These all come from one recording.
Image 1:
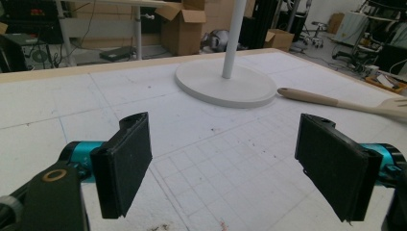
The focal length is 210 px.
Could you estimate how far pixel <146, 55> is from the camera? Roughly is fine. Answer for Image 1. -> About 2.40 meters.
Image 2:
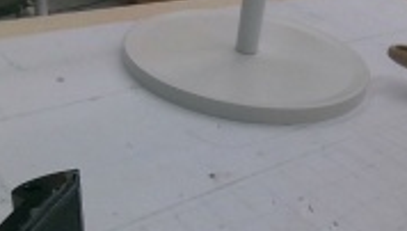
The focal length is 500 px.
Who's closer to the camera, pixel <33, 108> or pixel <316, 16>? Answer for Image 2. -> Pixel <33, 108>.
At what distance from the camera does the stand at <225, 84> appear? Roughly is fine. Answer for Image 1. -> About 0.41 meters.
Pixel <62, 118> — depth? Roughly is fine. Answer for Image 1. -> About 0.28 meters.
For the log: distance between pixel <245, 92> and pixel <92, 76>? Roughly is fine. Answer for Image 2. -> About 0.12 meters.
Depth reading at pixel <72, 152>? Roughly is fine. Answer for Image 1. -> About 0.07 meters.
